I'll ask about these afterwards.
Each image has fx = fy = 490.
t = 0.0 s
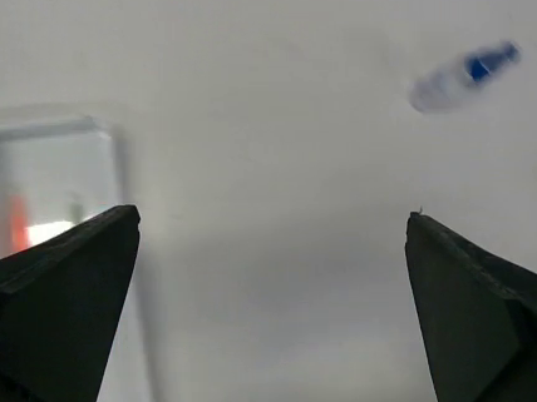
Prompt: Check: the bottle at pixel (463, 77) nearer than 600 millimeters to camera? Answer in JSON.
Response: {"value": true}

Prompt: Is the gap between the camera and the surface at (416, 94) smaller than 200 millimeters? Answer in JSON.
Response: {"value": false}

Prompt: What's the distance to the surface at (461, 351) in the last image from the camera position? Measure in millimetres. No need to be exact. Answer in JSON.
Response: {"value_mm": 101}

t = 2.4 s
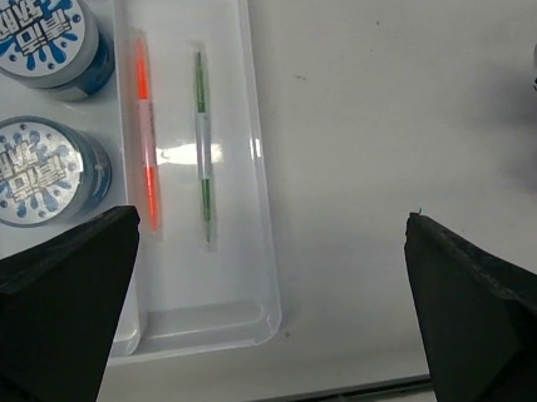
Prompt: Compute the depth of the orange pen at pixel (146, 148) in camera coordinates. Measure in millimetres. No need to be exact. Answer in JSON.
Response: {"value_mm": 353}

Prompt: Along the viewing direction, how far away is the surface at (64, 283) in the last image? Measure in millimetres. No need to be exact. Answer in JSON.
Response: {"value_mm": 106}

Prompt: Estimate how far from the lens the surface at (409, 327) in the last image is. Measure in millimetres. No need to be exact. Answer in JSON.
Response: {"value_mm": 385}

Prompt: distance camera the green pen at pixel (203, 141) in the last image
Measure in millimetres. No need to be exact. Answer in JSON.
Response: {"value_mm": 360}

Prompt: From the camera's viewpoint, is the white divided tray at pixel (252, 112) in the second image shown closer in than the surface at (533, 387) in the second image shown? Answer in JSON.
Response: {"value": false}

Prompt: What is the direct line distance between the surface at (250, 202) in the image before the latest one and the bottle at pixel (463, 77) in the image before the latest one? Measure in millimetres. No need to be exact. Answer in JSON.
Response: {"value_mm": 205}

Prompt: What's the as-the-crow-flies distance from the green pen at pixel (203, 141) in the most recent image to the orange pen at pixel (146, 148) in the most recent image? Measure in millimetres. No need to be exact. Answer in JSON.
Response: {"value_mm": 41}

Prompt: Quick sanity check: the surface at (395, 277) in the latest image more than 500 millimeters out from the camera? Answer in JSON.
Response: {"value": false}

